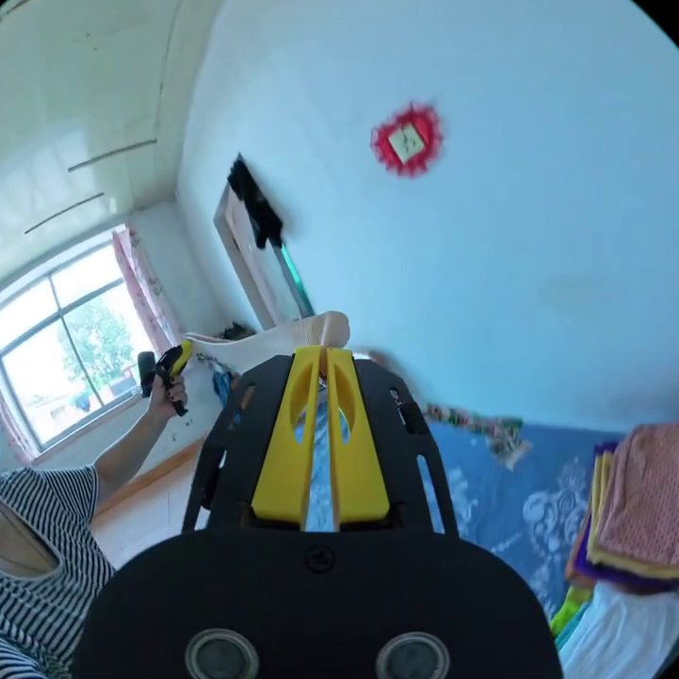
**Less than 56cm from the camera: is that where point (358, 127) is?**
nope

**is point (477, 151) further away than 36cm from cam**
yep

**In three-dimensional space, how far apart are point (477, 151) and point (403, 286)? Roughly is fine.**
76cm

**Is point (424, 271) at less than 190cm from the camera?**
yep

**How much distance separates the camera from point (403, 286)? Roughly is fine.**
139cm

